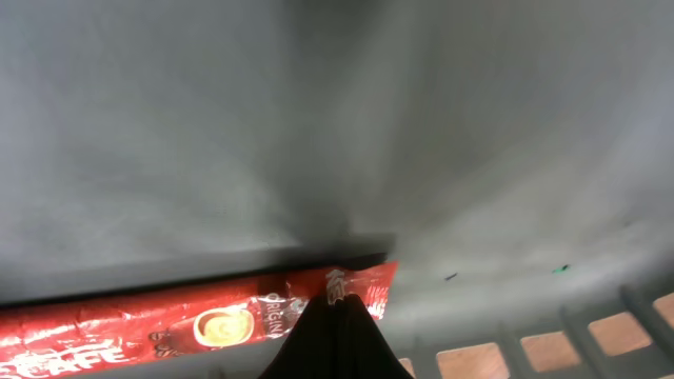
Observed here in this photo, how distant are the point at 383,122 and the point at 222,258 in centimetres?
5.1

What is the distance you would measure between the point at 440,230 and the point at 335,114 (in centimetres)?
5.0

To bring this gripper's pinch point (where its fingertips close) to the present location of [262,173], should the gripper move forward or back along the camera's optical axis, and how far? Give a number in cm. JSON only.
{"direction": "back", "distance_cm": 2.4}

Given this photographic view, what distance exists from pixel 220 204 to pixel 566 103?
0.08m

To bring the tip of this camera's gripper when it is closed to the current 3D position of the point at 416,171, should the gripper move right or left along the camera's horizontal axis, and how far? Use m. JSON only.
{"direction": "right", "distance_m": 0.019}

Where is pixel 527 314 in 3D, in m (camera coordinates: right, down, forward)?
(0.076, 0.050, 0.136)

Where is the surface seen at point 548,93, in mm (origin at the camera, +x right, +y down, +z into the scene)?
(44, -20, 70)

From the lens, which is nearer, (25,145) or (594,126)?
(25,145)

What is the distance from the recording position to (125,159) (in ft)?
0.20

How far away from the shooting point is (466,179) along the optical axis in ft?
0.28

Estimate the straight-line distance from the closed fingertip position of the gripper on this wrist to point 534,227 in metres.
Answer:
0.07

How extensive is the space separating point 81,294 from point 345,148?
72 mm

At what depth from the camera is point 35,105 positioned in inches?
2.06

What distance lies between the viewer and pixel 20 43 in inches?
1.86

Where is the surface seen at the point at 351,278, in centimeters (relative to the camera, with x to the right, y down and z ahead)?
(0.4, 2.4, 9.4)

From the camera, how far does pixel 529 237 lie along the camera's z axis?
0.11m

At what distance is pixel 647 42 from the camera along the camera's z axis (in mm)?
66

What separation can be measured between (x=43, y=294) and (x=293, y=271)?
0.06 meters

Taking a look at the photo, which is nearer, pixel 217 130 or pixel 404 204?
pixel 217 130

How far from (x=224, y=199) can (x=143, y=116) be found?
0.02 m

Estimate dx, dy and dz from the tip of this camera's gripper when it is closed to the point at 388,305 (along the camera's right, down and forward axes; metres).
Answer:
(0.019, 0.007, 0.025)

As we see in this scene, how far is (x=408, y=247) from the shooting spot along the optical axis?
0.10m

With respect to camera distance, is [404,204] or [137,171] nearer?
[137,171]

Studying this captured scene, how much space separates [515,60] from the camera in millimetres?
64

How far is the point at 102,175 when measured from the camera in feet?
0.20
